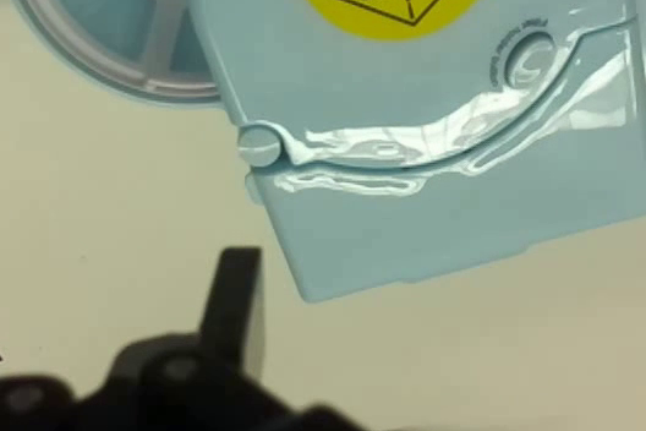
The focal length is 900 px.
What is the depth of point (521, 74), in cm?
29.3
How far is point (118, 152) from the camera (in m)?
0.54
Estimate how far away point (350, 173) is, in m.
0.31
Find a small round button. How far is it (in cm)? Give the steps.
Location: (532, 54)
Opposite edges: (508, 85), (550, 37)
Size in pixels = sqrt((550 - 508)**2 + (85 - 37)**2) = 64 px
Physical size ~ 2.0 cm
Depth = focal length * physical size / size in pixels = 900 * 2.0 / 64 = 28.1 cm
